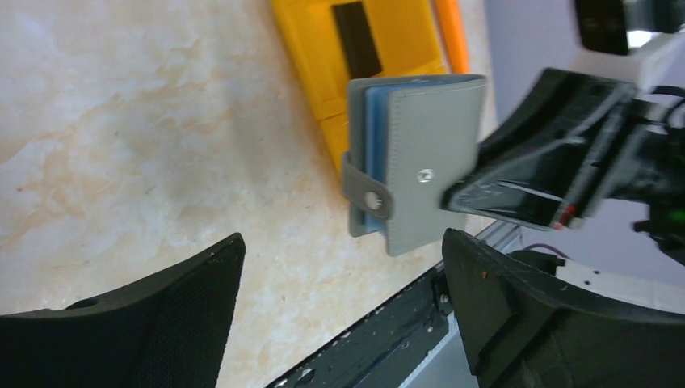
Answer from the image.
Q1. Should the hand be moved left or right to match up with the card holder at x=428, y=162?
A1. right

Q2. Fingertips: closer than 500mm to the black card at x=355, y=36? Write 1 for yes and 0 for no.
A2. 1

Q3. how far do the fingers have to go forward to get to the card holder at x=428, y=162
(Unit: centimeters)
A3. about 6cm

